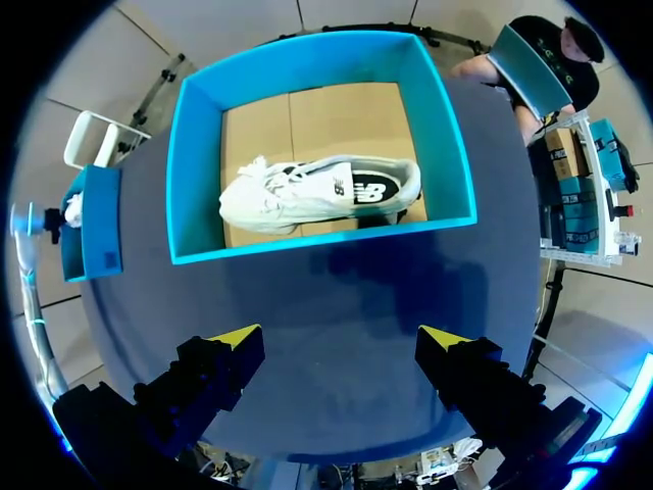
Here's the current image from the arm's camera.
**Question:** How far does the camera sit from the surface at column 310, row 136? Reply in plain English.
**Answer:** Depth: 0.33 m.

**Question:** Could you work out the distance between the surface at column 490, row 143 and the surface at column 423, row 297? Reply in plain English.
**Answer:** approx 0.35 m

**Question:** Tell me how far into the scene the surface at column 265, row 75 sits, measured from the camera. Reply in plain English.
**Answer:** The depth is 0.25 m.

**Question:** Compute the depth of the surface at column 491, row 181 in camera coordinates. Reply in plain English.
**Answer:** Its depth is about 0.33 m.

